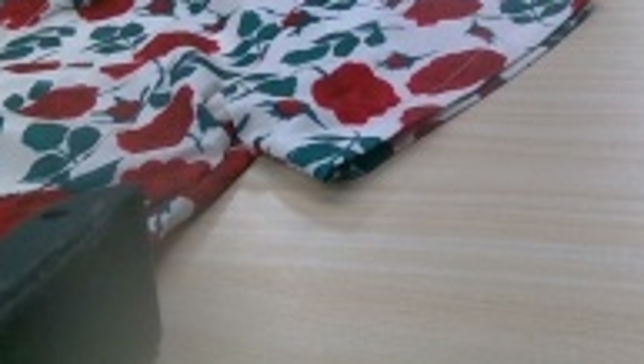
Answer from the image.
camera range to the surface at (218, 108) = 256 millimetres
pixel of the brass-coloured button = not in this picture
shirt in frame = yes
